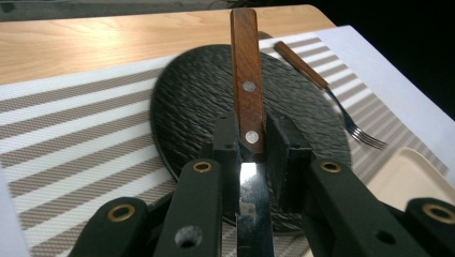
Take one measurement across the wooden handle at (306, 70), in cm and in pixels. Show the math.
Real size ≈ 9.4 cm
Endpoints: (276, 43), (324, 87)
Apparent size = √((324 - 276)² + (87 - 43)²) = 65 px
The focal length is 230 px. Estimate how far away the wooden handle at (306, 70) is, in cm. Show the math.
Distance = focal length · real size / apparent size = 230 · 9.4 / 65 = 33.3 cm
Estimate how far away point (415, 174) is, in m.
0.300
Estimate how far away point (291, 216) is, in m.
0.187
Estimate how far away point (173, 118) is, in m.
0.199
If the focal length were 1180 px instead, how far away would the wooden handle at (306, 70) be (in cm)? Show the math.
Distance = focal length · real size / apparent size = 1180 · 9.4 / 65 = 170.6 cm
